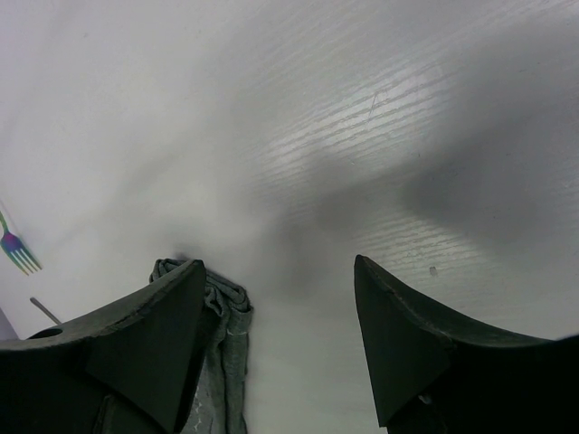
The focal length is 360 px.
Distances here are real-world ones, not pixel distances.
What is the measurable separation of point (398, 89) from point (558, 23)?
2.15 inches

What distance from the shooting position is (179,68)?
211mm

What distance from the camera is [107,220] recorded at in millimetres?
334

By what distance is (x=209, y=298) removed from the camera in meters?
0.248

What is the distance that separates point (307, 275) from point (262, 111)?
3.86 inches

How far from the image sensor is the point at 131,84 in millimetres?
241

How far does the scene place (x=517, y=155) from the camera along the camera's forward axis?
134 millimetres

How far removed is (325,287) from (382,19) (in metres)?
0.140

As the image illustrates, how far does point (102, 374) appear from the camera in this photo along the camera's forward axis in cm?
6.9

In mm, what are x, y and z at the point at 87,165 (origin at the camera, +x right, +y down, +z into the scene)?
(-182, -48, 316)

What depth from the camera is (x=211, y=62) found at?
19.7 cm

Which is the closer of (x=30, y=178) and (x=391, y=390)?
(x=391, y=390)

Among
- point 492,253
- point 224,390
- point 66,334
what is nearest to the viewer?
point 66,334

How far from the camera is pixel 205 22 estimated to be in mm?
189

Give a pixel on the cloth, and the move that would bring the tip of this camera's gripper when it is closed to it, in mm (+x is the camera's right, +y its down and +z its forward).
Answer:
[227,316], offset (-40, 49, 102)

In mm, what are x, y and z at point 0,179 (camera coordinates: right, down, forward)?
(-370, -51, 449)

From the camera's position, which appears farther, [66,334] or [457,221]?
[457,221]

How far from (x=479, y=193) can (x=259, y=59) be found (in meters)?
0.121
